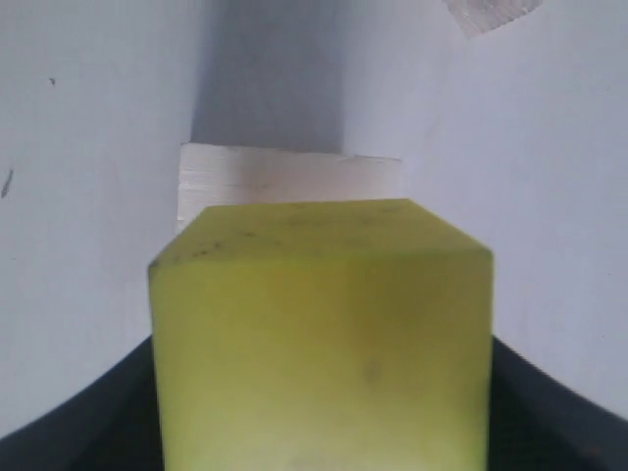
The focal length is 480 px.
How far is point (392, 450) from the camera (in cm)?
6.4
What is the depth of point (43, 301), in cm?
23.4
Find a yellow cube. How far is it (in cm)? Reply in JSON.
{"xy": [324, 333], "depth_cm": 7.7}
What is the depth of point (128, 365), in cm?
8.8
